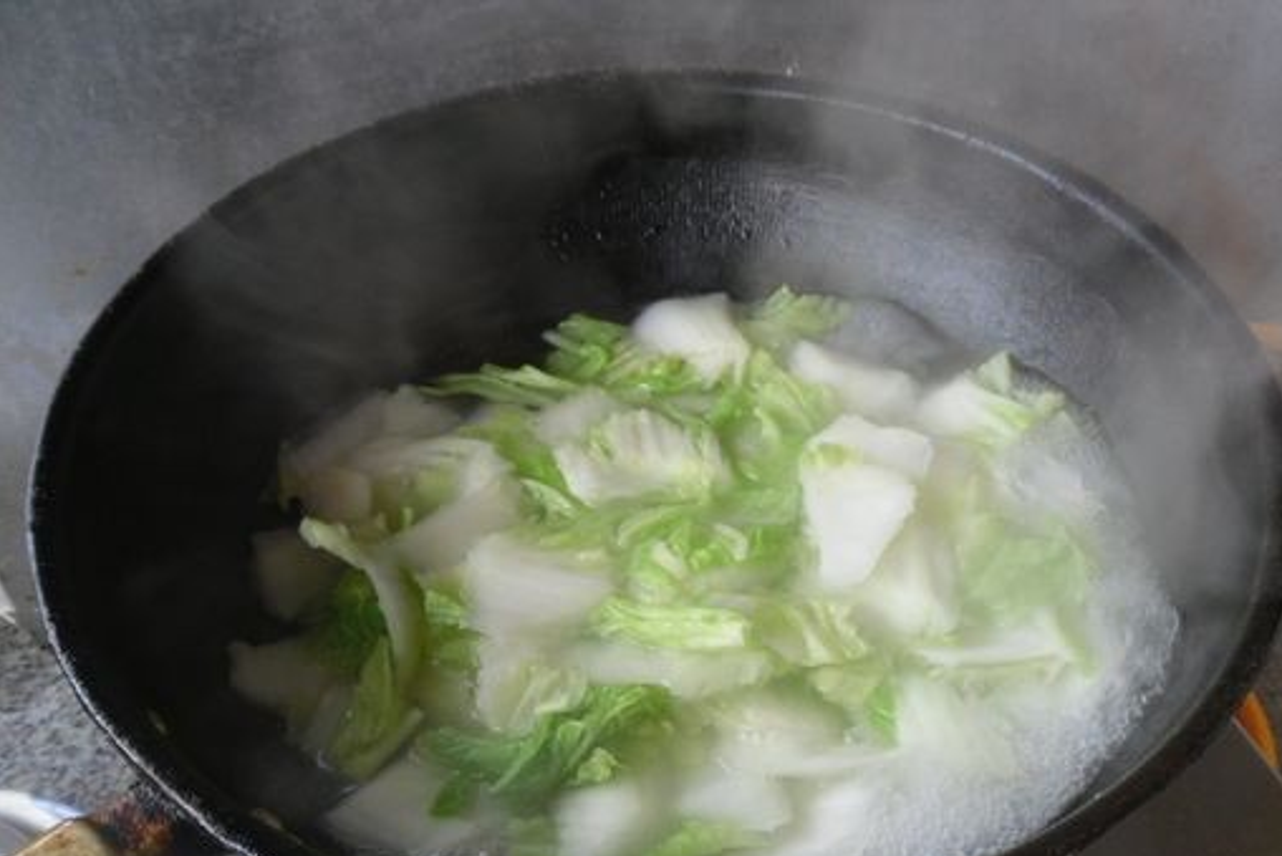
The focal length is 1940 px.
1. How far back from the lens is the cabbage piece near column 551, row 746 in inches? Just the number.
21.5
